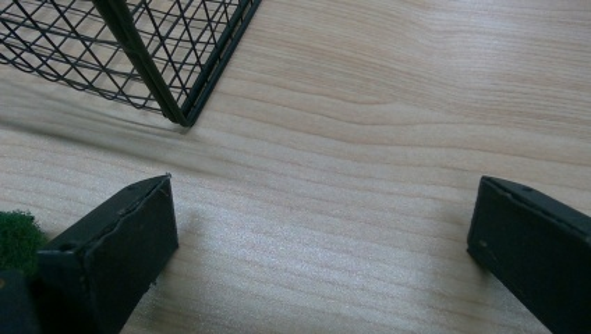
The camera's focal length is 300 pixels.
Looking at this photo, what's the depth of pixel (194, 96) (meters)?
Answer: About 0.12 m.
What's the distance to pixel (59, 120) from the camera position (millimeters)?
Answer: 118 mm or so.
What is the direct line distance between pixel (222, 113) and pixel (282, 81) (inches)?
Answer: Estimated: 1 in.
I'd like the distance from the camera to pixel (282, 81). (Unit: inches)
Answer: It's roughly 5 in from the lens.
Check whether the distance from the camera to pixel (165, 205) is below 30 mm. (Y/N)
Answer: N
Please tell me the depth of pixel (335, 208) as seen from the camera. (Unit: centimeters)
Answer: 10 cm, roughly.
